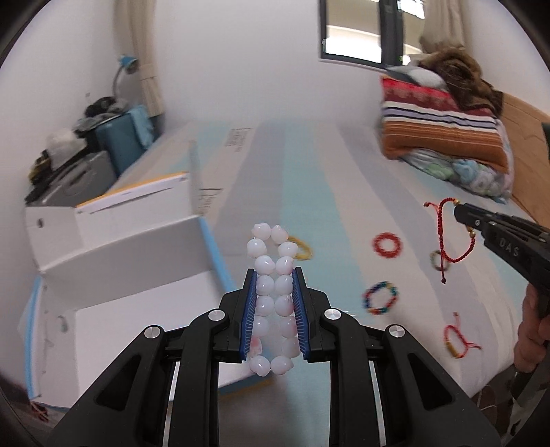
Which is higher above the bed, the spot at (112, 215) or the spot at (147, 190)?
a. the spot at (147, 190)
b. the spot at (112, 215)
a.
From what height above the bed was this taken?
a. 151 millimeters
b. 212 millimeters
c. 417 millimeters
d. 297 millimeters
d.
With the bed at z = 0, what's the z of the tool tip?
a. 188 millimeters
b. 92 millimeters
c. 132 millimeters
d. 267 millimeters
a.
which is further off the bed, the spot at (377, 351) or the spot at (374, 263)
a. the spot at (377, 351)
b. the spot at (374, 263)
a.
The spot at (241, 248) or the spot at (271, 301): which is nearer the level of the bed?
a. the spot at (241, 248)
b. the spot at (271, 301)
a.
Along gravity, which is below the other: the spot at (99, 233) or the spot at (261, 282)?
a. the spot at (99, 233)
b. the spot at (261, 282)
a.
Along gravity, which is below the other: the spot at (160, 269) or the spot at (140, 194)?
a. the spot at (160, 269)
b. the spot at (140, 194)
a.
